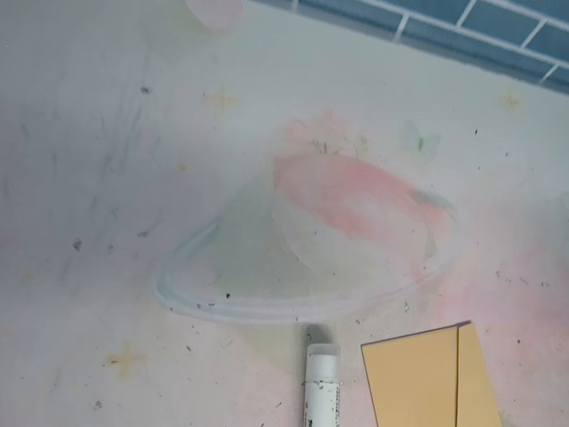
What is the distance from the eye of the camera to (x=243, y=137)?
0.342 meters

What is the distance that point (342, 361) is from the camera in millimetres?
268

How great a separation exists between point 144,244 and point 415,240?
0.746 ft

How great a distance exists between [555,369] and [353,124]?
0.974ft

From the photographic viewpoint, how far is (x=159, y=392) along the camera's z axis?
247mm

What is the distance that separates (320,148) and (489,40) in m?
0.281

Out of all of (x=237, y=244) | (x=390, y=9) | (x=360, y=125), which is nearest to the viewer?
(x=237, y=244)

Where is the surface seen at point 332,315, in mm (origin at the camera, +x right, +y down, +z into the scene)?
(39, 79, 282)

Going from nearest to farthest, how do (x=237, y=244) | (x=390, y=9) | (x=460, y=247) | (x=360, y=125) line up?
(x=237, y=244)
(x=460, y=247)
(x=360, y=125)
(x=390, y=9)

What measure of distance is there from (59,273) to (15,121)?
11.7cm

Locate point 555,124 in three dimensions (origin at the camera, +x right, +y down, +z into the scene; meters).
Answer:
(0.336, -0.104, 0.417)

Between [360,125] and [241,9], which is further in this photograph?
[241,9]

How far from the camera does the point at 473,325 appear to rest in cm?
29.1

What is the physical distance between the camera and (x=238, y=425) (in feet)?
0.793

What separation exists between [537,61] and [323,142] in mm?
335

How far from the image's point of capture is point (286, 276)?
292 mm

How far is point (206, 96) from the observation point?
1.164 feet

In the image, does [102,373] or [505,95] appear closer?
[102,373]

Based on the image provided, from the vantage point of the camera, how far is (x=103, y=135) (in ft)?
1.065

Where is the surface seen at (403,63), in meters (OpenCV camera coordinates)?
(0.134, -0.152, 0.412)

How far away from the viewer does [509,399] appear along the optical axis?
268 millimetres

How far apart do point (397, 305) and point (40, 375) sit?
0.257 m

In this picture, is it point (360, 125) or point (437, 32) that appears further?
point (437, 32)
